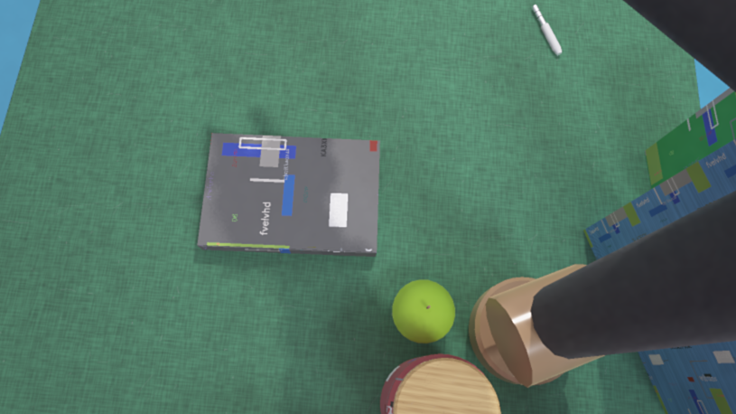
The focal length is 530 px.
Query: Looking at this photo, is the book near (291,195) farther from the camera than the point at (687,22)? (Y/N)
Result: Y
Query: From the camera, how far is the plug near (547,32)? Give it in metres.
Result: 0.649
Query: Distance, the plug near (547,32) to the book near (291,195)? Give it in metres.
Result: 0.372
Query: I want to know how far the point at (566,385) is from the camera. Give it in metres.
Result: 0.535
